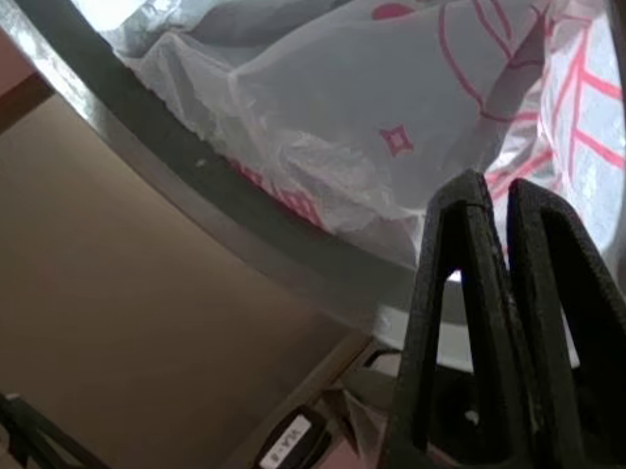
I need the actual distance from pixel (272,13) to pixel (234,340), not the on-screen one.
101.2 centimeters
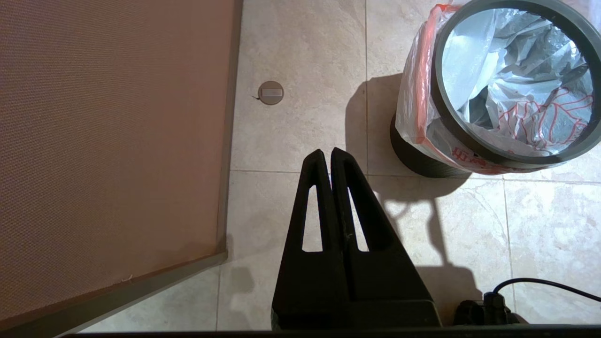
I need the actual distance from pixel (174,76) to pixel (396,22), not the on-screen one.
56.6 centimeters
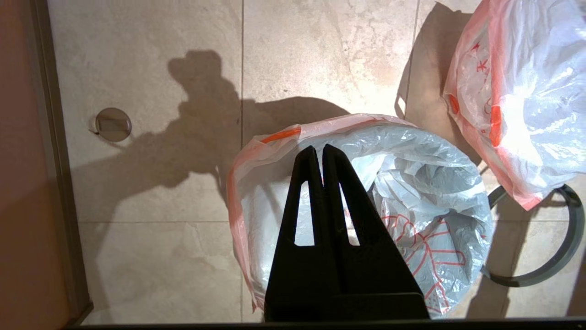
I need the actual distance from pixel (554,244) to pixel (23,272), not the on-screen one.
103.8 centimeters
